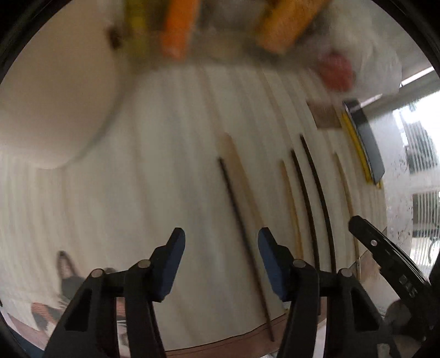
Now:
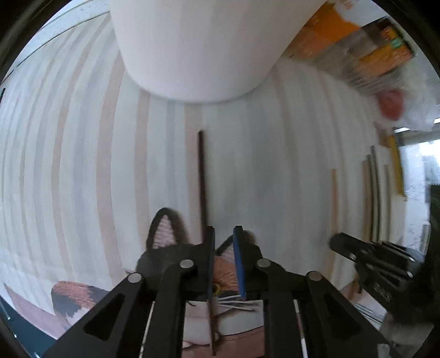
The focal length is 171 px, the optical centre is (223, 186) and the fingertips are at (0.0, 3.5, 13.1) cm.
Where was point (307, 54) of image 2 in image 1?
[177, 56]
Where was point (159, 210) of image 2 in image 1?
[57, 252]
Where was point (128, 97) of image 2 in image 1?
[31, 176]
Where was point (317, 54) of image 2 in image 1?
[186, 50]
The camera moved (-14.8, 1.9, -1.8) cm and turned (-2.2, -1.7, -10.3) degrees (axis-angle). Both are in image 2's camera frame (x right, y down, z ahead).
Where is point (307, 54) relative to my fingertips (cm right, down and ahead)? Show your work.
Match in image 1: (177, 56)
Lens distortion: too large to triangulate
Depth ≈ 15.4 cm
Right of the camera ≈ 11.2 cm
Down from the camera ≈ -17.4 cm
From the fingertips = (right, down, depth) - fingertips = (11.2, -17.4, 15.4) - (0.0, 3.5, 13.1) = (11.2, -20.9, 2.3) cm
Between the fingers? no
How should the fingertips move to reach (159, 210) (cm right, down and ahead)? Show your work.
Match in image 1: (57, 252)
Lens distortion: too large to triangulate
Depth ≈ 11.5 cm
Right of the camera ≈ -4.6 cm
Down from the camera ≈ 1.7 cm
From the fingertips = (right, down, depth) - fingertips = (-4.6, 1.7, 11.5) - (0.0, 3.5, 13.1) = (-4.6, -1.8, -1.6) cm
Between the fingers? no
